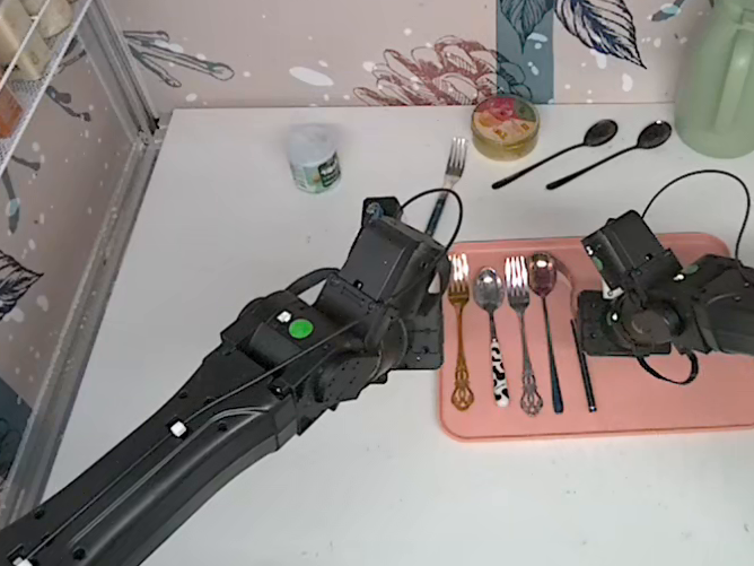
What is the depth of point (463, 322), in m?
1.003
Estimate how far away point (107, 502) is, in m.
0.441
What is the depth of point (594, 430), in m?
0.917
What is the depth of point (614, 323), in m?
0.833
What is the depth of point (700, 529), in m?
0.853
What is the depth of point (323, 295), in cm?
59.3
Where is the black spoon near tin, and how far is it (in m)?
(604, 130), 1.203 m
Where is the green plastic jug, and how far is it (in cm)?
(730, 86), 102.2 cm
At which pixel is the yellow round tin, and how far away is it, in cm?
(505, 128), 117.0 cm
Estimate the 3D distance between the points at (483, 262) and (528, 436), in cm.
22.6
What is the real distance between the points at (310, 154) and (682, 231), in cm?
50.5
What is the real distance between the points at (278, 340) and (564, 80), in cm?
79.8
